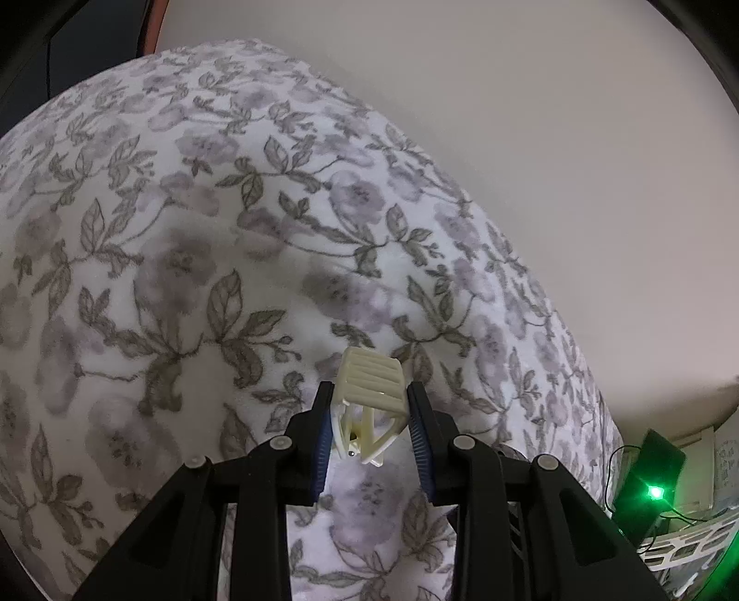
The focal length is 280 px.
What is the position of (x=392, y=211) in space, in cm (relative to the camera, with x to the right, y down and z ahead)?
(2.5, -11.2, 28.5)

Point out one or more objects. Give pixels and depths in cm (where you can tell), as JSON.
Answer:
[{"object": "green light", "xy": [656, 490]}, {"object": "floral blanket", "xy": [185, 278], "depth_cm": 16.6}, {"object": "cream plastic clip", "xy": [370, 393], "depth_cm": 11.4}, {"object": "white basket", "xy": [684, 555]}]

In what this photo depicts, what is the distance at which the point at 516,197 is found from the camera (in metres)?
0.35

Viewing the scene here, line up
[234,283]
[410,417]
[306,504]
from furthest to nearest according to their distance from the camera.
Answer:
[234,283] → [410,417] → [306,504]

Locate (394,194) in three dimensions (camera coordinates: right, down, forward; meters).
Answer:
(0.030, -0.140, 0.300)

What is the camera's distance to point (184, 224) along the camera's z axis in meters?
0.18

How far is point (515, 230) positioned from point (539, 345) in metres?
0.18

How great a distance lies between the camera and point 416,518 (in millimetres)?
179

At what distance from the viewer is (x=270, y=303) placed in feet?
0.62

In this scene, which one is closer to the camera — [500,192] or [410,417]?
[410,417]

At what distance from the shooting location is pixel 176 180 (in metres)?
0.18

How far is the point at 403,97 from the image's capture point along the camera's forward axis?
348 millimetres

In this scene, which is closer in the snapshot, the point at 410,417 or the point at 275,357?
the point at 410,417

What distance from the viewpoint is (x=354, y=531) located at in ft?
0.51

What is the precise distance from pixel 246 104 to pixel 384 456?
0.41 metres

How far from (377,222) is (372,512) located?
25.4cm

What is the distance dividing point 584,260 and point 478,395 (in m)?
0.29

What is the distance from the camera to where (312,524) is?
14.7 centimetres
